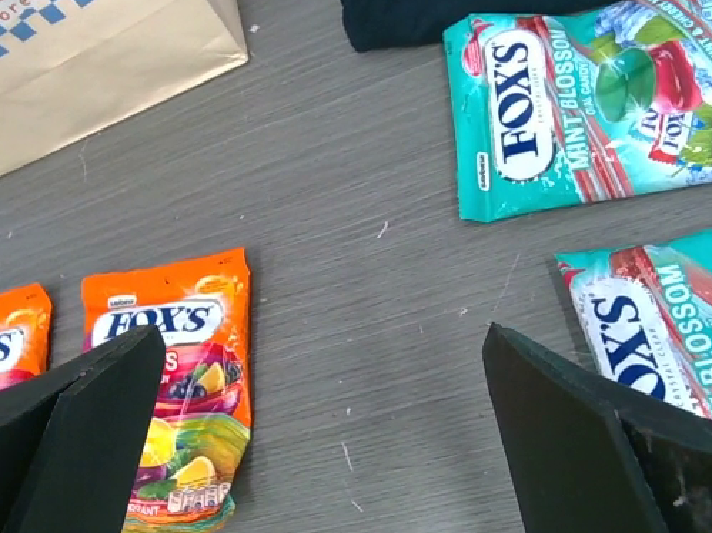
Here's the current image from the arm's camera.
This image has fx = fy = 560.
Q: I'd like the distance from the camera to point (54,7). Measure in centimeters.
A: 33.8
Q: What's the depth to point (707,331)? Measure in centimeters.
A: 26.0
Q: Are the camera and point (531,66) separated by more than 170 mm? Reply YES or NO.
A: YES
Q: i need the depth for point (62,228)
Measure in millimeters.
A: 433
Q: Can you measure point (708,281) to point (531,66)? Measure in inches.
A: 6.0
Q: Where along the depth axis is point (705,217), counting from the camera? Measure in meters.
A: 0.302
